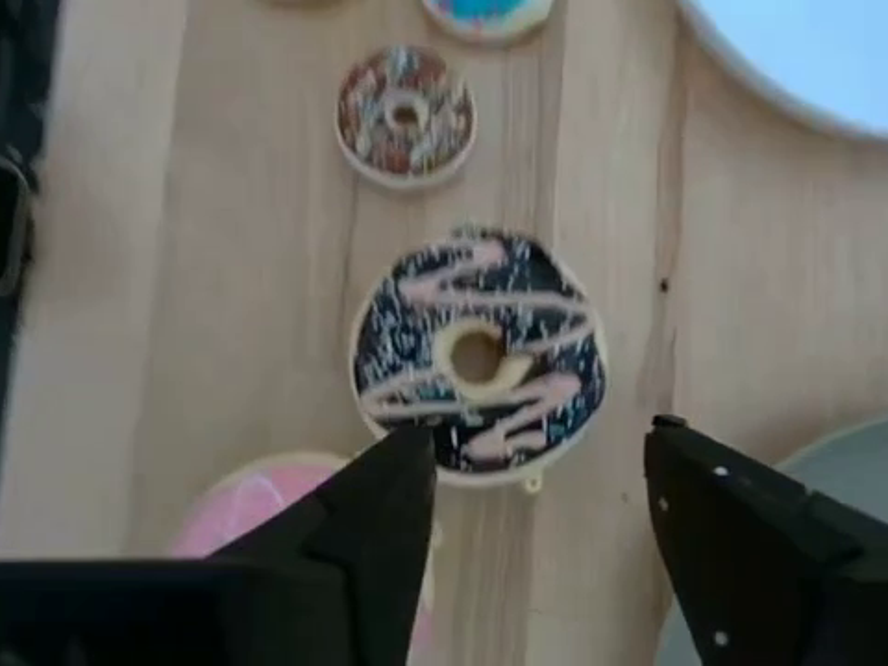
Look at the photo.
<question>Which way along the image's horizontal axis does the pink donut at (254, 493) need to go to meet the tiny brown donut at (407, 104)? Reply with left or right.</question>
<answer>right</answer>
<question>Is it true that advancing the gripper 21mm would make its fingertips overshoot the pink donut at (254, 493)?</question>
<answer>no</answer>
